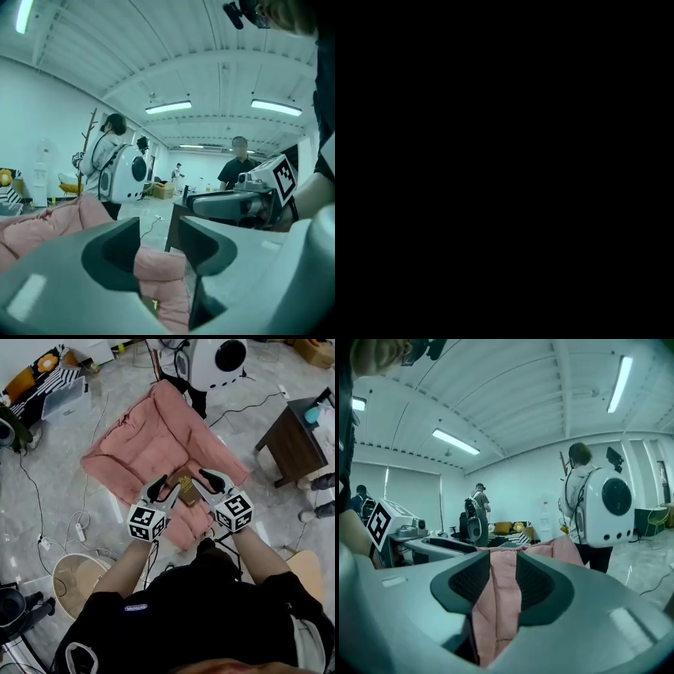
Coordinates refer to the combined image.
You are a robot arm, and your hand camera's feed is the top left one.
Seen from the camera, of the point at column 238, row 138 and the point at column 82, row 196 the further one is the point at column 238, row 138.
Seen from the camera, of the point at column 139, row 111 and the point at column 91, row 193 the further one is the point at column 139, row 111.
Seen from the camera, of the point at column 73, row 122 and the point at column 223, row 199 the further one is the point at column 73, row 122.
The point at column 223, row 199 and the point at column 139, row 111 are 354 centimeters apart.
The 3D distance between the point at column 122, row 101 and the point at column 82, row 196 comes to 297 centimeters.
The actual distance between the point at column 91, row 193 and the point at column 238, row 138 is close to 159 centimeters.
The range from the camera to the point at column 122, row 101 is 237 centimeters.
